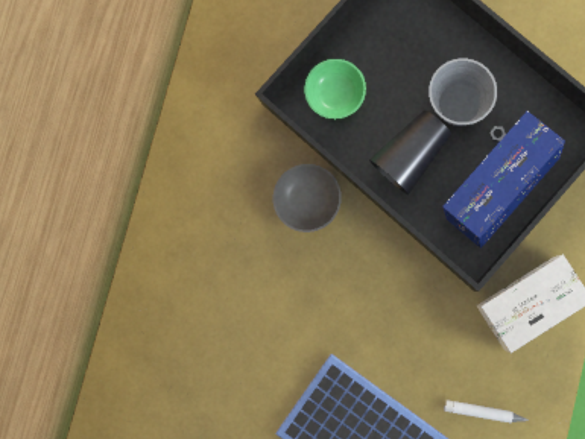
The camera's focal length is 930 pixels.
Guess how far the spot at pixel (x=287, y=99) is from the lens.
Answer: 1.3 m or so.
Tell me the distance between the camera and the cup at (x=462, y=91).
Answer: Approximately 1.3 m.
Give me the direct distance from the box at (x=503, y=180) to the cup at (x=462, y=91).
Answer: approx 0.2 m
Need depth of the spot at pixel (x=521, y=67) from the camera.
Answer: The camera is 1.3 m from the spot at pixel (x=521, y=67).
Find the distance between the box at (x=503, y=180) and the camera.
Answer: 1.2 m or so.
What is the depth value of the spot at pixel (x=265, y=436)?
Answer: The depth is 1.3 m.
If I'm looking through this camera, how far away is the spot at pixel (x=69, y=339)?
Answer: Close to 1.3 m.
Let me check the distance from the spot at pixel (x=521, y=67) to the spot at pixel (x=69, y=339).
Answer: Roughly 0.7 m.
